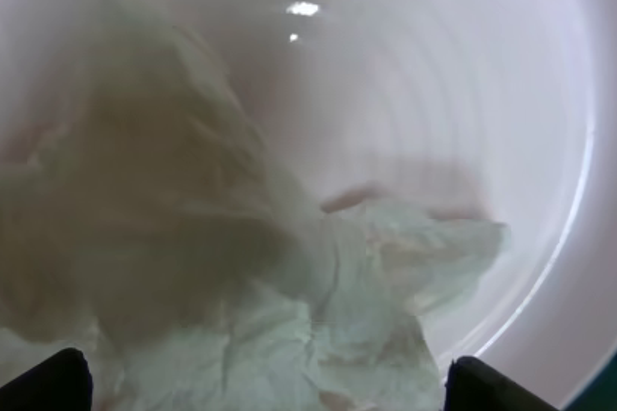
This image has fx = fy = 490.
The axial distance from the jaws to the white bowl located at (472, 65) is 2 inches.
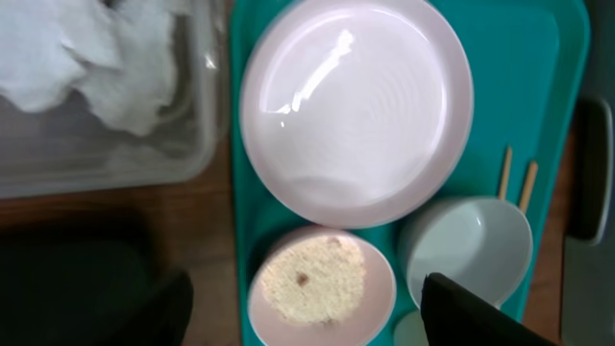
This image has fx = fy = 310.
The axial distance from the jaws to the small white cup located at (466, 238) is 7 inches.
